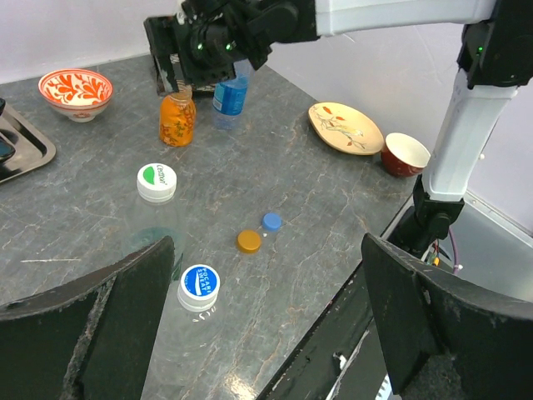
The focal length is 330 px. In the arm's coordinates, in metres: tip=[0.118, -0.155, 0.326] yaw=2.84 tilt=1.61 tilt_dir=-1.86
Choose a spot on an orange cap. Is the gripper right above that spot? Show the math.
Orange cap: pixel (248, 241)
Going straight down, the gripper lands at: (195, 394)
Gap right in the image ≈ 0.050 m
Gap up in the image ≈ 0.219 m
Image right, in the arm's axes = (cos(yaw), sin(yaw)) = (cos(2.84), sin(2.84)) = (-0.955, 0.297)
Image up, in the arm's axes = (-sin(yaw), cos(yaw)) = (-0.297, -0.955)
Move = gap right × image right + gap up × image up = 0.050 × (-0.955, 0.297) + 0.219 × (-0.297, -0.955) = (-0.113, -0.194) m
Target = tip + move = (0.118, -0.155) + (-0.113, -0.194) = (0.005, -0.349) m
Distance to move = √((-0.113)² + (-0.194)²) = 0.225 m
Lined up (within 0.02 m)? 0.225 ≥ 0.02, so no
